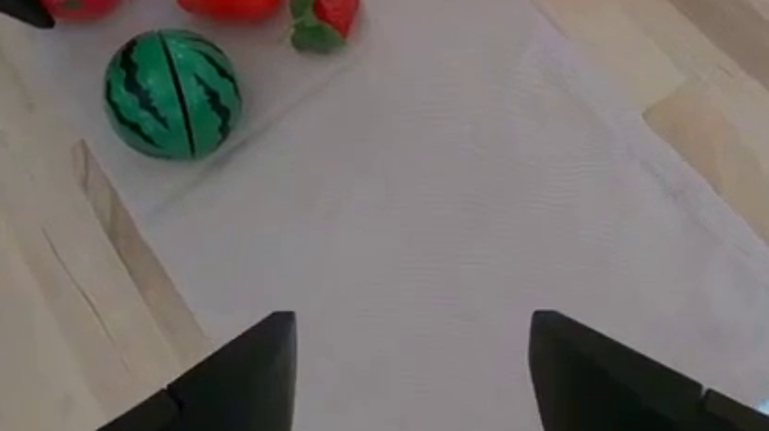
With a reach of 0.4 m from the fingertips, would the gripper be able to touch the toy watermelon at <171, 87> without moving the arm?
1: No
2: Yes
2

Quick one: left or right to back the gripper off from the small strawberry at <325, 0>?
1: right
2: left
1

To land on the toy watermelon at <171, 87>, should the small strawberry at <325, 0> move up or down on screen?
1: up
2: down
2

